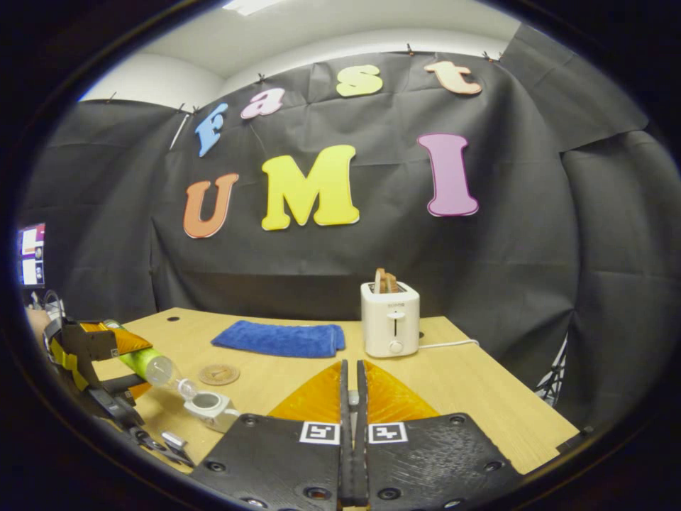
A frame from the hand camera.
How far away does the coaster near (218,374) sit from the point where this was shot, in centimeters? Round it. 39 centimeters.
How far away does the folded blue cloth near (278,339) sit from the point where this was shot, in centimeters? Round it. 60 centimeters.
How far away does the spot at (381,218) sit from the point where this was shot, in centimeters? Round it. 69 centimeters.
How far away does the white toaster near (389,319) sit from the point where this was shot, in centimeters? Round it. 46 centimeters.
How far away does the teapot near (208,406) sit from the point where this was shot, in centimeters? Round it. 21 centimeters.
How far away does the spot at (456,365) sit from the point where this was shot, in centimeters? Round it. 39 centimeters.
